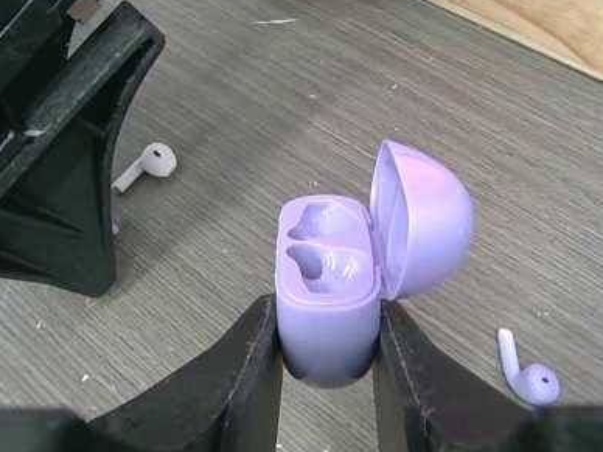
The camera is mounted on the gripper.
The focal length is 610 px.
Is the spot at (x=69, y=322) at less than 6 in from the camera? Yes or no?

no

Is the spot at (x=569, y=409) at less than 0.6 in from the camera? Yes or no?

no

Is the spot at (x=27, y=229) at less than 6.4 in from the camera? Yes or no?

no

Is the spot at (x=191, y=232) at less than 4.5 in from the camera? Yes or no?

no

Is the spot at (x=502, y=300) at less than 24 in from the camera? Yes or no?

yes

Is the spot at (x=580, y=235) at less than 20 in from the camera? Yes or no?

yes

